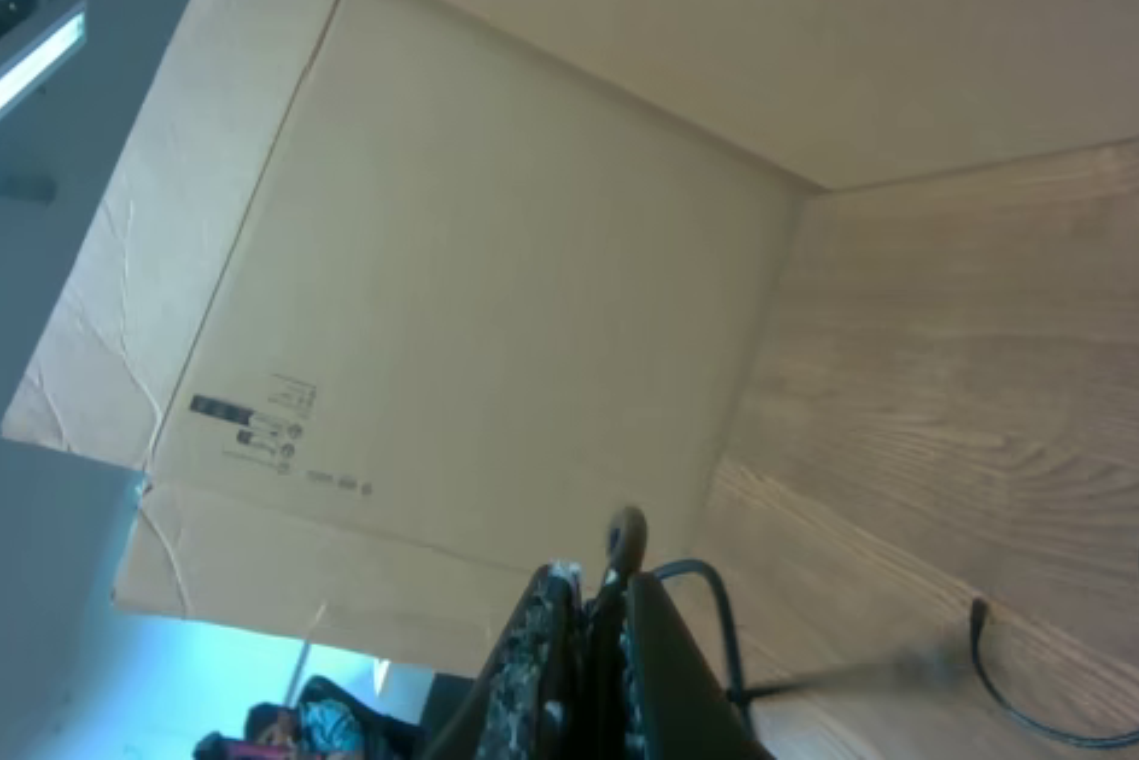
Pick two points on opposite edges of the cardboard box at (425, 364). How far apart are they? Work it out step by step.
Actual size ≈ 80.1 cm
Endpoints: (99, 220), (705, 489)
Size in pixels = √((705 − 99)² + (489 − 220)²) = 663 px
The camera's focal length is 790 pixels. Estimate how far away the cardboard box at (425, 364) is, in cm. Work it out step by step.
Depth = focal length × actual size ÷ size in pixels = 790 × 80.1 ÷ 663 = 95.4 cm
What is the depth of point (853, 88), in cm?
71.3
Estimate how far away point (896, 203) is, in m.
0.889
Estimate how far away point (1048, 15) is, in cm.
50.4
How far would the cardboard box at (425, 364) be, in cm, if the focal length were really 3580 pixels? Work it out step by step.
Depth = focal length × actual size ÷ size in pixels = 3580 × 80.1 ÷ 663 = 432.5 cm
